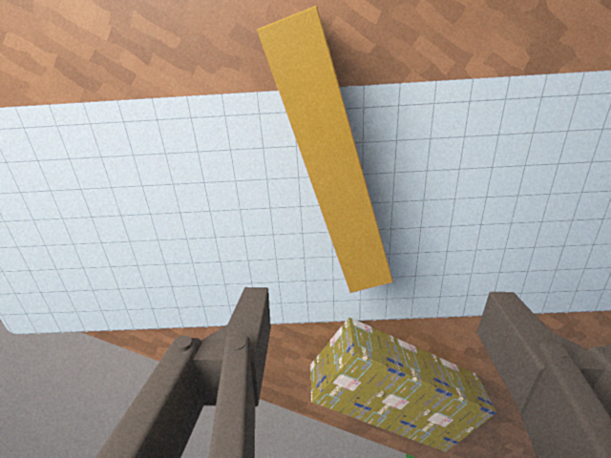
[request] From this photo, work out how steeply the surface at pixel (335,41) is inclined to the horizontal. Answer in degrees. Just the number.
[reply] 0
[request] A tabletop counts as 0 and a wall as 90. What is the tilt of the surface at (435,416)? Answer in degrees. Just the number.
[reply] 0
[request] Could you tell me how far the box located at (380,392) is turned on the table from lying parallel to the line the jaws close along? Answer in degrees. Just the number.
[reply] 29
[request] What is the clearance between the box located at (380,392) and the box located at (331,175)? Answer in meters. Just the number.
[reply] 0.081
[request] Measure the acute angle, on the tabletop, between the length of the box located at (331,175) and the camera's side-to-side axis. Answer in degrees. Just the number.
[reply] 71
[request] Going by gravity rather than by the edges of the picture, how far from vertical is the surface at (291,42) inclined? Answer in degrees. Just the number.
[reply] 90
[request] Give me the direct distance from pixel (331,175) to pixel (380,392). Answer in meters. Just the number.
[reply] 0.248
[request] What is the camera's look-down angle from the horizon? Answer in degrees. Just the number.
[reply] 62
